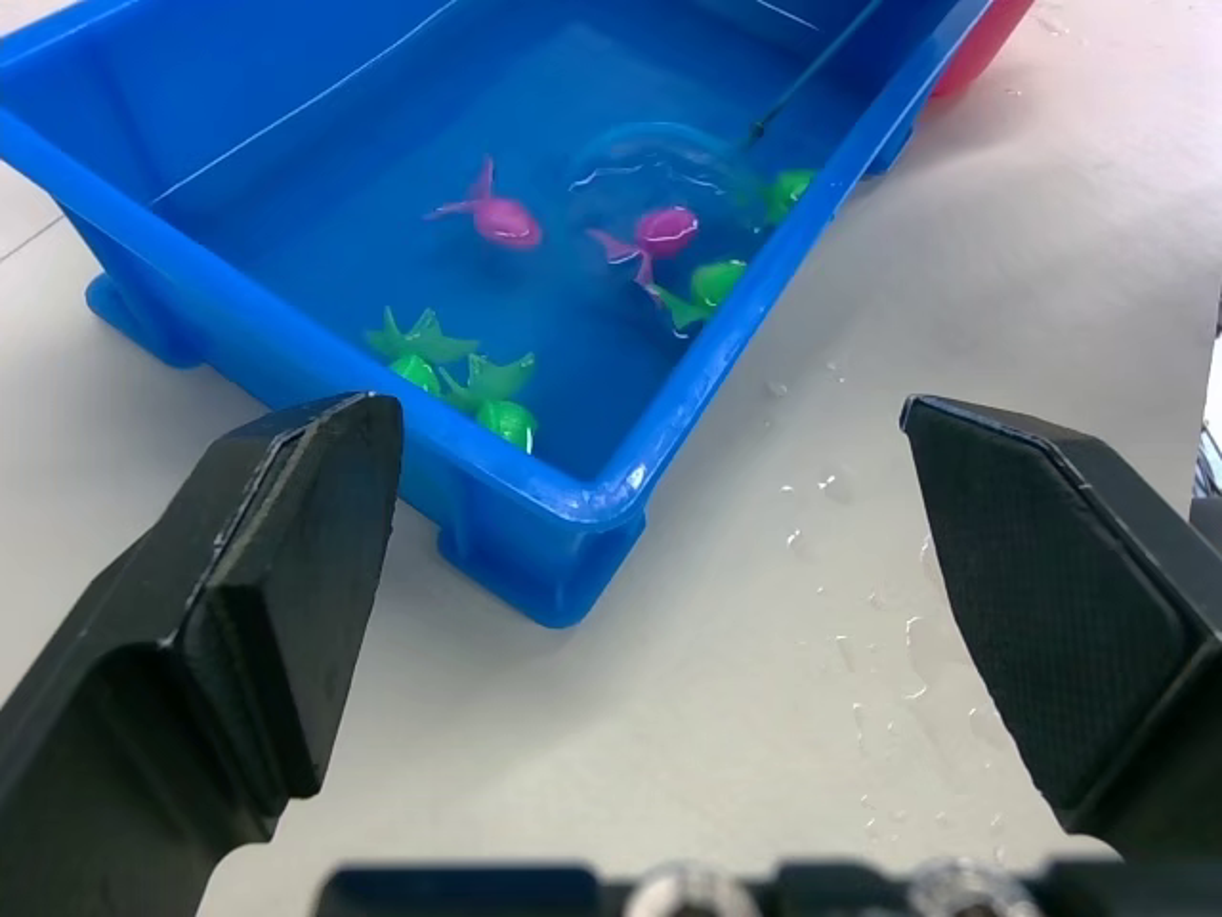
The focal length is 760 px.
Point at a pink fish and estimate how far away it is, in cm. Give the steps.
Position in the image: (663, 234)
Endpoints: (608, 260), (694, 235)
Size in the image = √((694 − 608)² + (260 − 235)²) = 90 px
True size ≈ 3.2 cm
Depth = focal length × true size ÷ size in the image = 760 × 3.2 ÷ 90 = 27.0 cm
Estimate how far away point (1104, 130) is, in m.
0.357
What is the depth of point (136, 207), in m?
0.163
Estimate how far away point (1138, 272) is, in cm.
31.0
